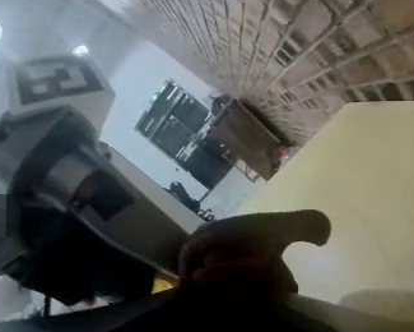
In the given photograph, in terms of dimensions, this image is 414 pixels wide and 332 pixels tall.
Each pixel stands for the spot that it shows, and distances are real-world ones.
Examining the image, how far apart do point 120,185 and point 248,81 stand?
1216 millimetres

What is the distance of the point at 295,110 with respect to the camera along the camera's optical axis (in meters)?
0.86

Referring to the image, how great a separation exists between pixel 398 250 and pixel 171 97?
18.609ft

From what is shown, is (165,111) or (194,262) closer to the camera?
(194,262)

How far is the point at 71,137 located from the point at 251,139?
184.0 cm

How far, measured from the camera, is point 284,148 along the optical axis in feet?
4.77

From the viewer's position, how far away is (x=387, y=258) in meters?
0.11

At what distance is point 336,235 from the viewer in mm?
186

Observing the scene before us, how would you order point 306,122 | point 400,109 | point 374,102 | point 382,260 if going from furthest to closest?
point 306,122 → point 374,102 → point 400,109 → point 382,260

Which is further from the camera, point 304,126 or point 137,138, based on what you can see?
point 137,138

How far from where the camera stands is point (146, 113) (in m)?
5.39

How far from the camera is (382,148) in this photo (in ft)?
0.69

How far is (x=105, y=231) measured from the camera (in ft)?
0.28

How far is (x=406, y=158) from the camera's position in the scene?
0.16 metres

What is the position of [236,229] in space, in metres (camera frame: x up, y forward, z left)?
(-0.034, 0.098, -0.015)

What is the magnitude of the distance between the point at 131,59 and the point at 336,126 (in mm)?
5982

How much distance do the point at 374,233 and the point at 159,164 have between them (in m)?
5.56

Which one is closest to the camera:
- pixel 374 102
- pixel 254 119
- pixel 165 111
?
pixel 374 102

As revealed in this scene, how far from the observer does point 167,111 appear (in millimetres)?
5361

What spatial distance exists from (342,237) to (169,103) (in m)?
5.61

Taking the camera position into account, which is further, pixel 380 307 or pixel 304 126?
pixel 304 126

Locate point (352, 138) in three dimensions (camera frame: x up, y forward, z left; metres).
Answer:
(0.057, 0.296, -0.261)

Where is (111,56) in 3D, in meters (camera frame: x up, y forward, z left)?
(3.099, 4.972, 2.712)
